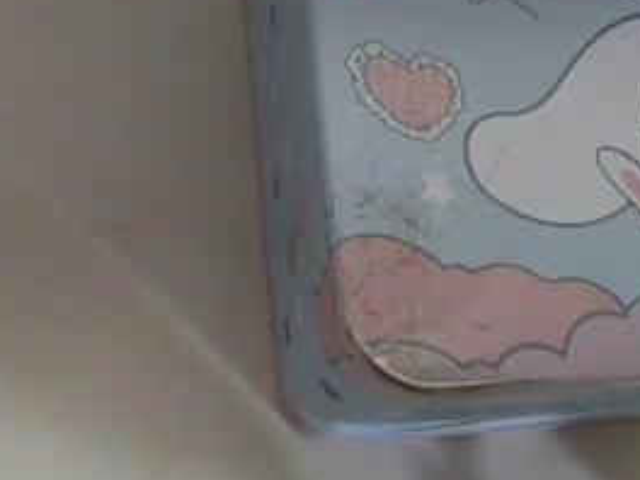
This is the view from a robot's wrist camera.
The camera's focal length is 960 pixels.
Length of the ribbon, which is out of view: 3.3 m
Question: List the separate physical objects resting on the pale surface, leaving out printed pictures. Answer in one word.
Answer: Tin

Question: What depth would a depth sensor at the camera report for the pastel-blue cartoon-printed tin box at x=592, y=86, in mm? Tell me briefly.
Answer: 169 millimeters.

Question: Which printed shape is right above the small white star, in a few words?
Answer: A pink frilly heart

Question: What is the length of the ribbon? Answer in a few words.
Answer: 3.3 m

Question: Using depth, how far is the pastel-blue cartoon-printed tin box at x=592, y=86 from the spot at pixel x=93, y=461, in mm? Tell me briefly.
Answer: ~126 millimeters

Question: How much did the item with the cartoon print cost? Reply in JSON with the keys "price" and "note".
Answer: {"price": null, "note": "The price can't be told from the photo."}

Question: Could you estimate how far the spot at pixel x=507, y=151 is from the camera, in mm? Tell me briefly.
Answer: Depth: 162 millimeters.

